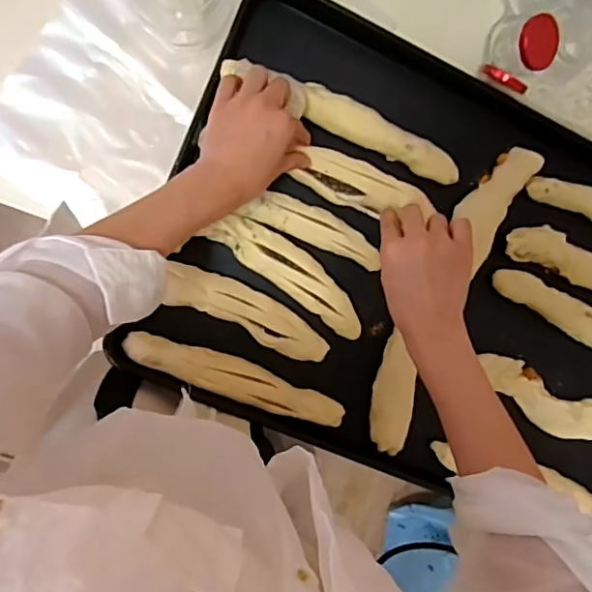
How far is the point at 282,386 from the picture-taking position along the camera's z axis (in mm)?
573

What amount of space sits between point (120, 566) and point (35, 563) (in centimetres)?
2.9

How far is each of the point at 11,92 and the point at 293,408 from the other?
404 mm

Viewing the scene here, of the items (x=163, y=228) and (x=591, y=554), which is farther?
(x=163, y=228)

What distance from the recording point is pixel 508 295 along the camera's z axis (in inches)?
24.02

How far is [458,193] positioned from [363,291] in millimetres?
144

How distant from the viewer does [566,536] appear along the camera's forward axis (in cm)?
35.8

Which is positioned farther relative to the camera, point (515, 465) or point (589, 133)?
point (589, 133)

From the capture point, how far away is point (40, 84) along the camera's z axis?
53.5 centimetres

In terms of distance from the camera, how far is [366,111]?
56.6 cm

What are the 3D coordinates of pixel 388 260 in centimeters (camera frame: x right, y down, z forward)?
(7.7, -2.8, 46.9)

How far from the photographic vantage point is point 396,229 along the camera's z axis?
48.3cm

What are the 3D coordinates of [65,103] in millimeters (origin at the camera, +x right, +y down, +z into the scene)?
(-218, -180, 541)

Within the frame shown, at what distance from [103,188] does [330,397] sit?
315mm

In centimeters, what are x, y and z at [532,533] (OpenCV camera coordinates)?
(15.6, 15.8, 36.3)

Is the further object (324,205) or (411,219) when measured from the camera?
(324,205)

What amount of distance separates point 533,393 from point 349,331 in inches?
8.66

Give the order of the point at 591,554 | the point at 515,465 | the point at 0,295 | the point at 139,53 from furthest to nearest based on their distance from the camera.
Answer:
the point at 139,53
the point at 515,465
the point at 591,554
the point at 0,295

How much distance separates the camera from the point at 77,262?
352 mm

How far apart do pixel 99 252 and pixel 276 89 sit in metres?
0.235

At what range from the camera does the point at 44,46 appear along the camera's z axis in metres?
0.535

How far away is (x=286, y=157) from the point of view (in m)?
0.526

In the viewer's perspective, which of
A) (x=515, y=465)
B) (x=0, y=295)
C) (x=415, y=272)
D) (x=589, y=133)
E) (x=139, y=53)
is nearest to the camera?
(x=0, y=295)
